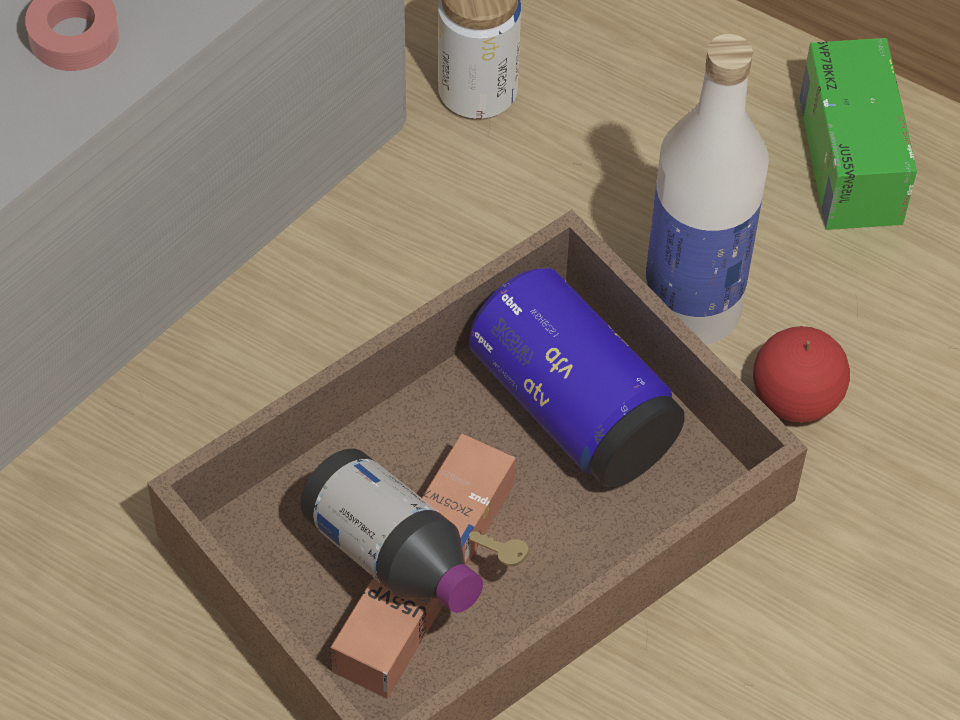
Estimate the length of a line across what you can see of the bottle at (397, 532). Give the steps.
Real span ~ 6.1 cm
Edges: (366, 570), (423, 501)
Span in the image = sqrt((423 - 366)**2 + (570 - 501)**2) = 89 px
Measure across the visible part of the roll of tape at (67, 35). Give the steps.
Real span ~ 6.0 cm
Edges: (28, 35), (119, 35)
Span in the image = 119 - 28 = 91 px
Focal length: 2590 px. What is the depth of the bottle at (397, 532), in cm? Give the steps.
Depth = focal length * real span / span in the image = 2590 * 6.1 / 89 = 177.5 cm
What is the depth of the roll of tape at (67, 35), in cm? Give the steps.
Depth = focal length * real span / span in the image = 2590 * 6.0 / 91 = 170.8 cm
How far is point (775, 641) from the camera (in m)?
1.81
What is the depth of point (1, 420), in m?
1.83
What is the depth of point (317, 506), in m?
1.78
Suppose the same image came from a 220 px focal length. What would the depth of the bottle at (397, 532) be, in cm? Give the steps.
Depth = focal length * real span / span in the image = 220 * 6.1 / 89 = 15.1 cm
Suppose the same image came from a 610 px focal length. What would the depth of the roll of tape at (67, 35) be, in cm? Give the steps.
Depth = focal length * real span / span in the image = 610 * 6.0 / 91 = 40.2 cm
